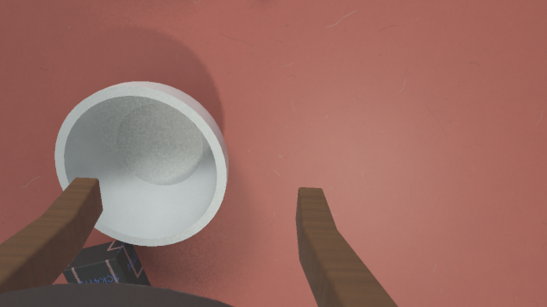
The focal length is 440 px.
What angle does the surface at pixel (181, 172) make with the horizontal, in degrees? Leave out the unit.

0

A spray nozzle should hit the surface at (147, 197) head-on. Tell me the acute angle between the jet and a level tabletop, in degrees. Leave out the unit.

39

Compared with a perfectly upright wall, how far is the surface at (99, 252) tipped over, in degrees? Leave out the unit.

0

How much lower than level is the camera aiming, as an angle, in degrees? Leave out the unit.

67

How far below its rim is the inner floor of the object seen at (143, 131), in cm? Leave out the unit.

3.3

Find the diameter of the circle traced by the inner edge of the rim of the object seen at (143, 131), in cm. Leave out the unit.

7.7

